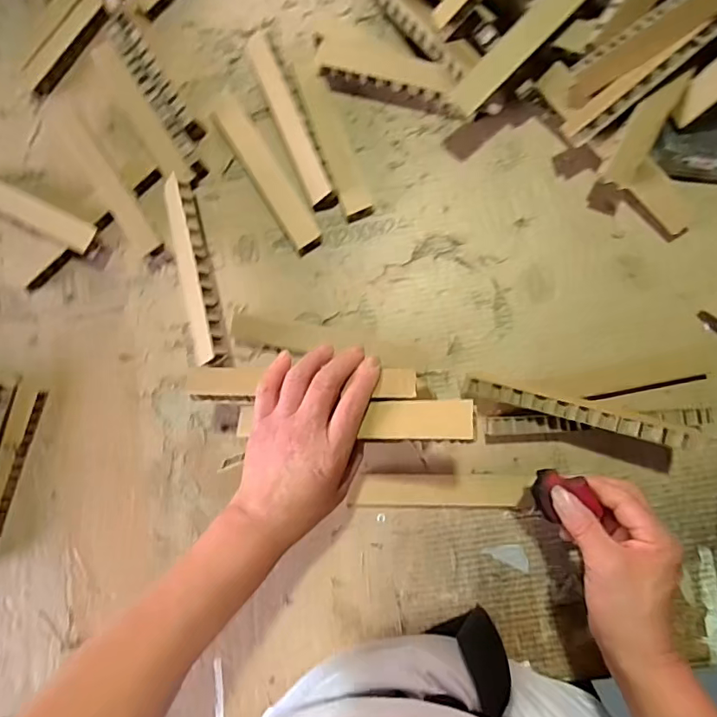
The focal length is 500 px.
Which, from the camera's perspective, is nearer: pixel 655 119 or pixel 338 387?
pixel 338 387

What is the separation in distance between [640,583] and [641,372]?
214 millimetres

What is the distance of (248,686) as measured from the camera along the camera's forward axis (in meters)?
0.49

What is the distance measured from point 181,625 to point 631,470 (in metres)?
0.41

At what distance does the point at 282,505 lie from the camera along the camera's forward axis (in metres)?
0.37

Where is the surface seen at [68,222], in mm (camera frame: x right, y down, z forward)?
(-313, -148, 537)

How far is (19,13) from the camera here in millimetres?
619

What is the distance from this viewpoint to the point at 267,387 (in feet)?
1.30

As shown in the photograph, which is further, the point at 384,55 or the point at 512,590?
the point at 384,55

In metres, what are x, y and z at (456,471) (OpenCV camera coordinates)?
(0.098, 0.113, 0.496)

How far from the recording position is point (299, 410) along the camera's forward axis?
1.244ft

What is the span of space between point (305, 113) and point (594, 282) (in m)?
0.35

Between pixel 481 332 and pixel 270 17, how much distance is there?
44.1cm

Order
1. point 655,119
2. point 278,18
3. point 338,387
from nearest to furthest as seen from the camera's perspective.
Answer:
point 338,387
point 655,119
point 278,18

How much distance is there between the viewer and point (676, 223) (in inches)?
19.24

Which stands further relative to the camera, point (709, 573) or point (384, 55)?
point (384, 55)

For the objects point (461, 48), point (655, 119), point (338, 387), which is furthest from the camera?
point (461, 48)

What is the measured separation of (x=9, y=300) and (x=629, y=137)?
673 millimetres

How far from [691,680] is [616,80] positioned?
1.566 ft

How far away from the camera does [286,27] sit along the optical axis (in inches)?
22.50

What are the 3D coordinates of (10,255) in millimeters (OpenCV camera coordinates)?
(-404, -119, 577)

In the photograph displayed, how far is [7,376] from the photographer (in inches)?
21.04

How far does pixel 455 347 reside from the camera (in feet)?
1.66
